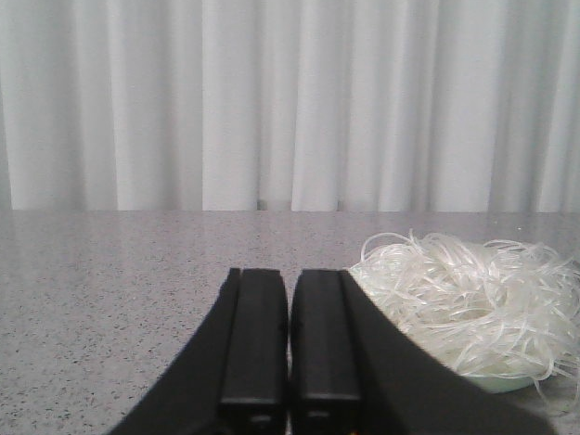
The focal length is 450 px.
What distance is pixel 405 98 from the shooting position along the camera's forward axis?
2.271 ft

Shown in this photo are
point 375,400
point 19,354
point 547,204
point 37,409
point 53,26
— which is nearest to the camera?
point 375,400

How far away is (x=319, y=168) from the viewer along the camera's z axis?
2.386ft

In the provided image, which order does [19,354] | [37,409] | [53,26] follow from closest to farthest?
1. [37,409]
2. [19,354]
3. [53,26]

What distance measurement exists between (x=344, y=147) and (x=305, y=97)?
10.9cm

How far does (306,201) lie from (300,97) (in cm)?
16.6

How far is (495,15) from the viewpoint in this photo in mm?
670

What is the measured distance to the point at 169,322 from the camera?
0.38 meters

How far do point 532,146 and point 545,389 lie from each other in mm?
555

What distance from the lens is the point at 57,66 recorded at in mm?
694

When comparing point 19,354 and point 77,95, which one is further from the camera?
point 77,95

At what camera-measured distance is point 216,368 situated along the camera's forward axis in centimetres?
7.7

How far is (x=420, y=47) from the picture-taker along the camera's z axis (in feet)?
2.27

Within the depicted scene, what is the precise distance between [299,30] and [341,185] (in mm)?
256

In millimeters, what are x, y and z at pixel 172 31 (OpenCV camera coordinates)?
(-182, -287, 693)

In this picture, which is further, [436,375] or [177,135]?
[177,135]

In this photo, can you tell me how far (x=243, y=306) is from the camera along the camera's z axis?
3.86 inches

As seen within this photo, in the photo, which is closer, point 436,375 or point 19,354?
point 436,375

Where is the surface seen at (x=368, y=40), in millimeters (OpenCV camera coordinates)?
(121, -272, 690)

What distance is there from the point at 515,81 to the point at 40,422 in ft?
2.46

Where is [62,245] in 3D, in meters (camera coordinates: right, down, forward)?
(-0.280, 0.034, 0.567)

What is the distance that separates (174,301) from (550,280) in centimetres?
30.2

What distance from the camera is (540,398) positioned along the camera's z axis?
11.21 inches
